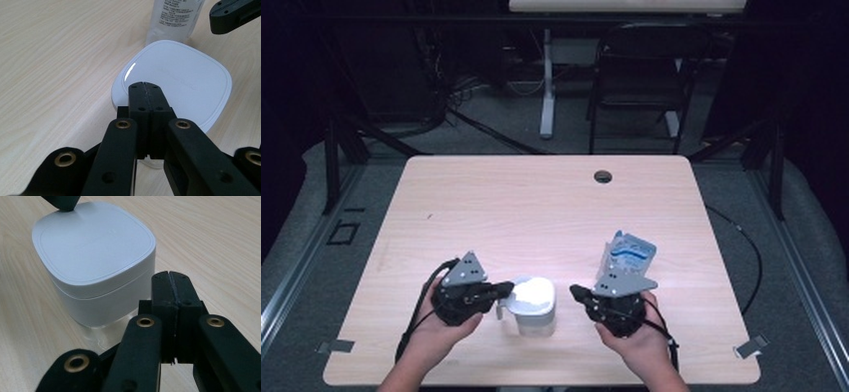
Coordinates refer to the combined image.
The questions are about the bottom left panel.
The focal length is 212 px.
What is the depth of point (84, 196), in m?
0.40
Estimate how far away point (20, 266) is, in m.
0.28
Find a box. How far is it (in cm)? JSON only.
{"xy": [95, 258], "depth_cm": 13.3}
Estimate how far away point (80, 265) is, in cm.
12.8
